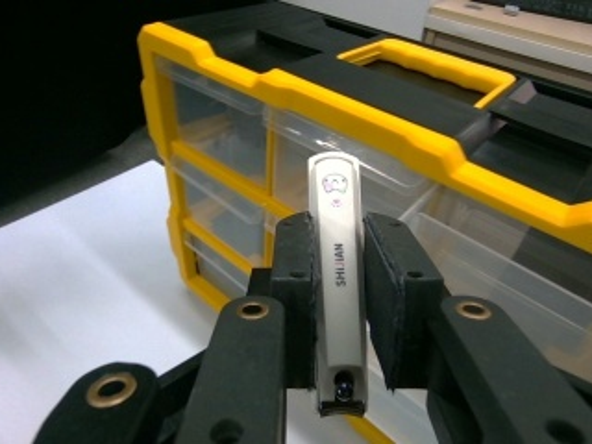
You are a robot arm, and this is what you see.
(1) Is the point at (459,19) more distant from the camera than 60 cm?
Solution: Yes.
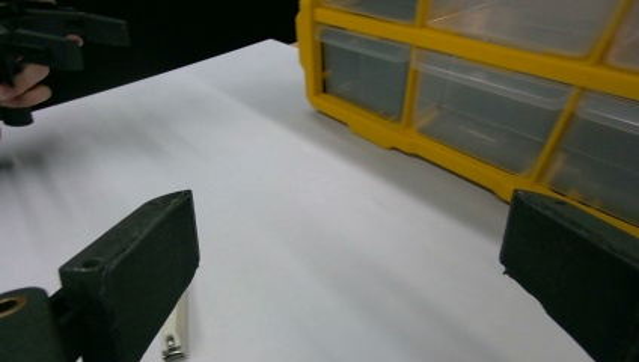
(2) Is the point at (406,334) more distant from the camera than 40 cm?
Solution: No.
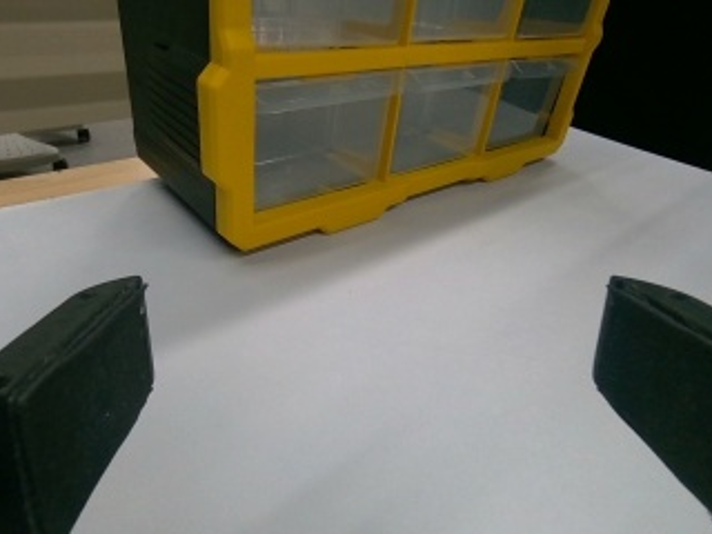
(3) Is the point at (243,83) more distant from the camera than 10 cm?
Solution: Yes.
